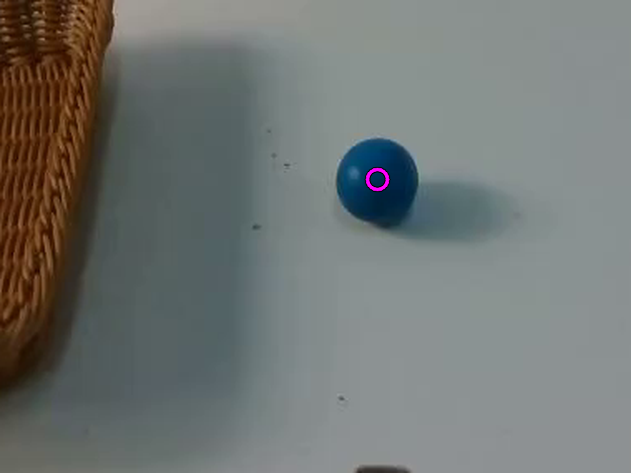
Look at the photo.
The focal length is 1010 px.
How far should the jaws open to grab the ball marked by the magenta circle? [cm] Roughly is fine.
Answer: 4 cm
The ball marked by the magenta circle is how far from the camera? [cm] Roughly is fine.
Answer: 51 cm
